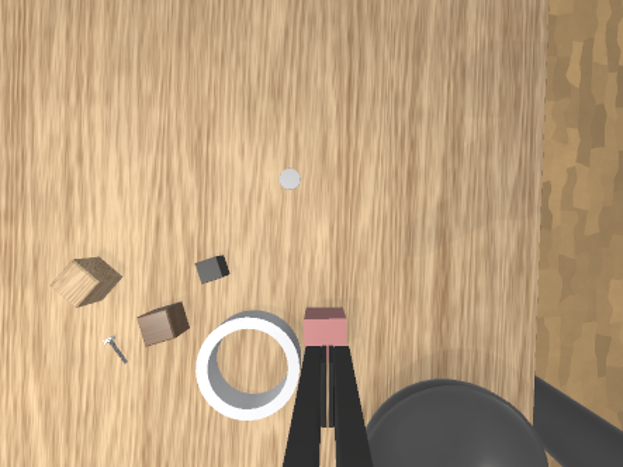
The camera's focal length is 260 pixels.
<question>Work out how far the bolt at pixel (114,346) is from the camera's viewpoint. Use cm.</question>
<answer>Approximately 27.1 cm.</answer>
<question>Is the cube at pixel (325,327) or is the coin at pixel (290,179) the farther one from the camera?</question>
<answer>The coin.</answer>
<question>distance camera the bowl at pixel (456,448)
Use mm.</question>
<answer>Approximately 260 mm.</answer>
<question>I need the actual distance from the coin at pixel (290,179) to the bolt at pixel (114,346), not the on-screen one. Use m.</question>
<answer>Approximately 0.244 m.</answer>
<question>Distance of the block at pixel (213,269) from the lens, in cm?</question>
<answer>Approximately 25.3 cm.</answer>
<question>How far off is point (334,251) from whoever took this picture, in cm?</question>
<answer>Approximately 27.1 cm.</answer>
